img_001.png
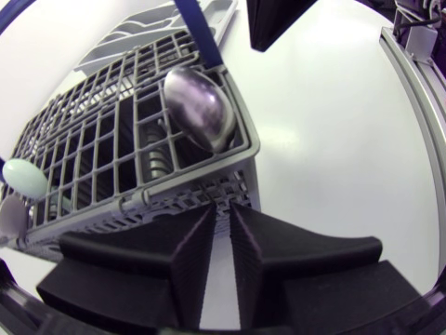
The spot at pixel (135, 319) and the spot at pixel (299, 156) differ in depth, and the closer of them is the spot at pixel (135, 319).
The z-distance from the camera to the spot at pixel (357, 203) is 16.8 cm.
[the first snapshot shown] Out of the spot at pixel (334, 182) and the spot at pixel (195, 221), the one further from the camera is the spot at pixel (334, 182).
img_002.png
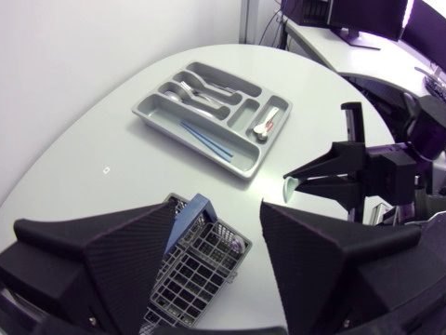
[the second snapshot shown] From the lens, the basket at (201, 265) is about 26.8 cm away.
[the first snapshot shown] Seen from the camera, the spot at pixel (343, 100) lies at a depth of 22.9 cm.
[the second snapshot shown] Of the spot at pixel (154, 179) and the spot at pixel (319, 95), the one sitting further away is the spot at pixel (319, 95).
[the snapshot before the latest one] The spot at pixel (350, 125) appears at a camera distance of 20.9 cm.
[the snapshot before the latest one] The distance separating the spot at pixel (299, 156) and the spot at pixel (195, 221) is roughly 16.4 cm.
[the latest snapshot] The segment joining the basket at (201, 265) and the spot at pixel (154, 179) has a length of 26.0 cm.
